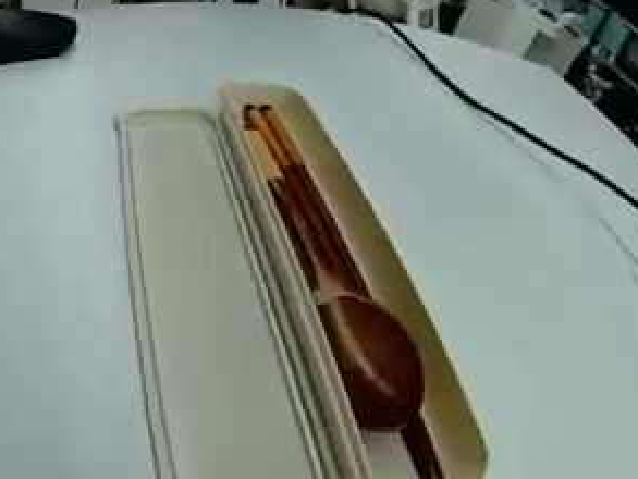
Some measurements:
The 3D distance between pixel 88,107 and the cutlery case near 234,362 comes to nineteen centimetres.
Of the cutlery case near 234,362 and pixel 547,305, the shallower in depth is the cutlery case near 234,362.
The range from the camera to pixel 188,207 is twenty-one centimetres.
The 3D distance between pixel 188,207 and pixel 129,355 comes to eight centimetres.
